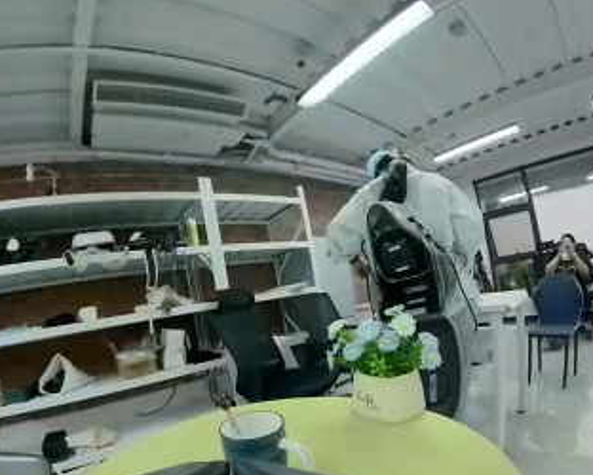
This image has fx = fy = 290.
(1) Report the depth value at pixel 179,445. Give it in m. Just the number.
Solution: 0.42
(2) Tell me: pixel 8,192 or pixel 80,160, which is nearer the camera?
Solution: pixel 8,192
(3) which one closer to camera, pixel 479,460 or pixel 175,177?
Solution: pixel 479,460
